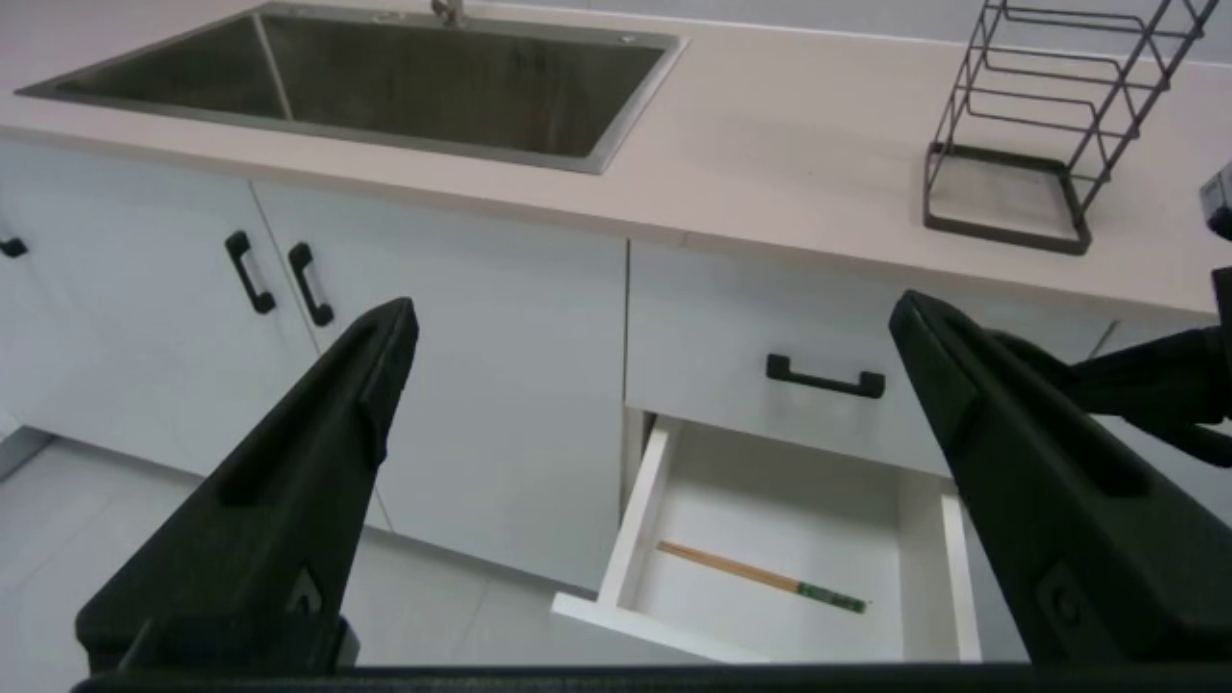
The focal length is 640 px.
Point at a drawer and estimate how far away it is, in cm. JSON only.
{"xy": [844, 522], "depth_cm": 77.9}
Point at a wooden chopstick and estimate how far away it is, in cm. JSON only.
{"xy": [738, 568], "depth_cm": 73.5}
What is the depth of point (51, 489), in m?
1.171
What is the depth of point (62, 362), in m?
0.965
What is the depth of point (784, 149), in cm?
62.0
